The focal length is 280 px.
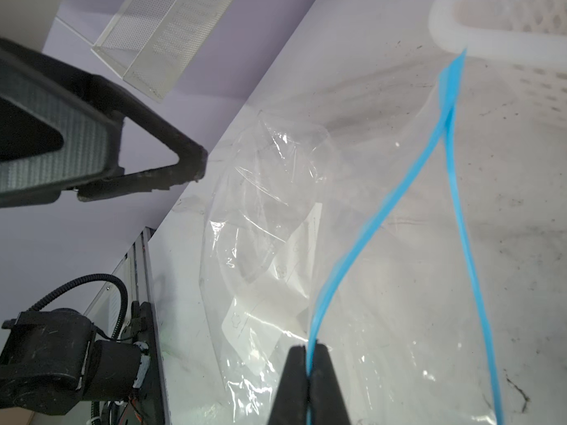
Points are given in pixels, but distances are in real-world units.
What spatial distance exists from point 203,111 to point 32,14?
0.471m

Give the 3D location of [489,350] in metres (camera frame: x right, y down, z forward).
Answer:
(0.122, 0.076, 0.157)

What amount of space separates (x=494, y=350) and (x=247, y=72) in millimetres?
589

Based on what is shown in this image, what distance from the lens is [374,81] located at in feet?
1.050

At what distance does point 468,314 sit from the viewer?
0.170 m

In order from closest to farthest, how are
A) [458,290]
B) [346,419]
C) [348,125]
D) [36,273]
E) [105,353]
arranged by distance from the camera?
[346,419]
[458,290]
[348,125]
[105,353]
[36,273]

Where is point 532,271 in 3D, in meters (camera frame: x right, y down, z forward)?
(0.150, 0.033, 0.156)

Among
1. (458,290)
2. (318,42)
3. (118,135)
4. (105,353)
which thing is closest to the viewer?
(118,135)

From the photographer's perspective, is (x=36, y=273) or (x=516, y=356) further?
(x=36, y=273)

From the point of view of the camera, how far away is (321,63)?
422 mm

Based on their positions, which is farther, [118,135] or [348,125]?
[348,125]

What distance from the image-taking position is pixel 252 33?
1.814 feet

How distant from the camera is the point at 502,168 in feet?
0.616

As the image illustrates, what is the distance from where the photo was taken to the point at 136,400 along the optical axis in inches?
14.42

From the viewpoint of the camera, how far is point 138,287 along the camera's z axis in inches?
21.34

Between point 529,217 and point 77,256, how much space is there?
75.4 centimetres

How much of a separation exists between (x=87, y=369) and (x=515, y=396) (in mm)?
394

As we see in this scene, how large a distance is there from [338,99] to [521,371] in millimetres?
310

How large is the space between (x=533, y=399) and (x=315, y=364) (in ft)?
0.465

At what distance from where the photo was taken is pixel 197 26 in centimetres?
39.7

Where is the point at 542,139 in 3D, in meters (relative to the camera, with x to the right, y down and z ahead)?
(0.181, -0.047, 0.177)

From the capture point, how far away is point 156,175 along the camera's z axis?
0.508ft

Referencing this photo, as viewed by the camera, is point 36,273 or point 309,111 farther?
point 36,273
